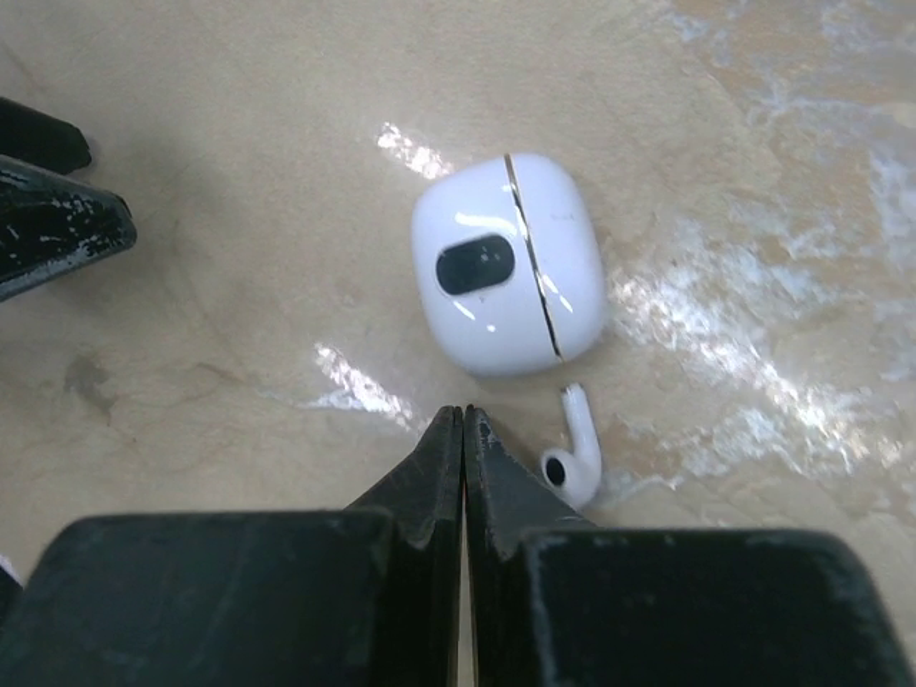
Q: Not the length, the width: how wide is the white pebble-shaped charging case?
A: 43 mm
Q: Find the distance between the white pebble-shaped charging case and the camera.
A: 130 mm
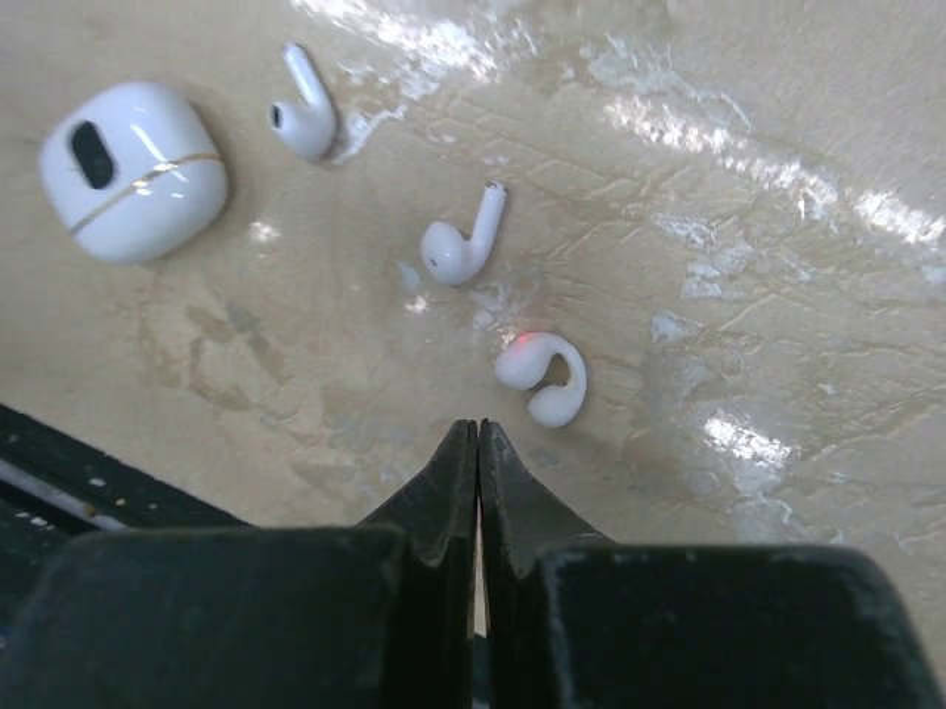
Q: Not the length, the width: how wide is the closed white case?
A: 51 mm
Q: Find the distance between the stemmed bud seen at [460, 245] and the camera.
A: 160 mm
